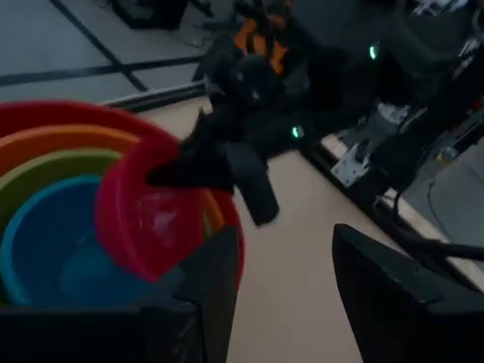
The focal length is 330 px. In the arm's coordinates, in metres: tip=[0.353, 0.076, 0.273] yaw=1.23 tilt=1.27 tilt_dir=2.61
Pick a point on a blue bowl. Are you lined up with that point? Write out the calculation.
Blue bowl: pixel (61, 272)
Spot straight below the gripper: below the picture
Offset right in the picture ≈ -0.082 m
Offset up in the picture ≈ 0.102 m
Picture right, in the arm's axes = (cos(yaw), sin(yaw)) = (cos(1.23), sin(1.23)) = (0.334, 0.942)
Picture up, in the arm's axes = (-sin(yaw), cos(yaw)) = (-0.942, 0.334)
Move = offset right × picture right + offset up × picture up = -0.082 × (0.334, 0.942) + 0.102 × (-0.942, 0.334) = (-0.123, -0.043) m
New position = tip + move = (0.353, 0.076) + (-0.123, -0.043) = (0.230, 0.033) m
Length of the move = √((-0.123)² + (-0.043)²) = 0.130 m
Lined up (within 0.02 m)? 0.130 ≥ 0.02, so no
